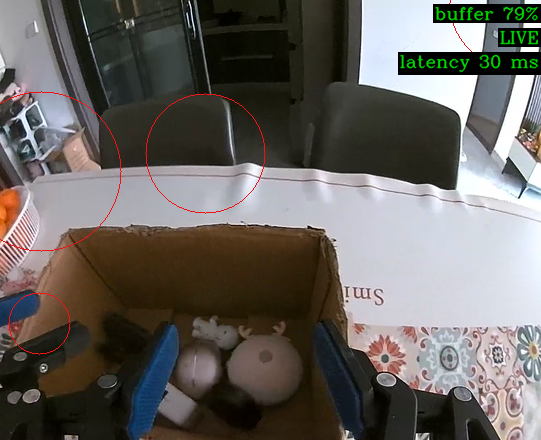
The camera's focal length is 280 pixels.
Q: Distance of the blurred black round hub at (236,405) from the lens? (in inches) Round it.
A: 8
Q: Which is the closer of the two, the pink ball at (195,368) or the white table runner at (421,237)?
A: pink ball
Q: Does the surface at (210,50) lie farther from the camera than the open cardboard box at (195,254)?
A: yes
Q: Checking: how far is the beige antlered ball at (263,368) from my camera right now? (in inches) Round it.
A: 9
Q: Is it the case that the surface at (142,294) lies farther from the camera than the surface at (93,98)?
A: no
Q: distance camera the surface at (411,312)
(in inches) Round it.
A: 12
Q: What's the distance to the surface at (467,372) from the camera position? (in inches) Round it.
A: 9
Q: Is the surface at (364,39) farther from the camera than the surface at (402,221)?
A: yes
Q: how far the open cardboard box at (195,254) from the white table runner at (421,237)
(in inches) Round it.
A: 14
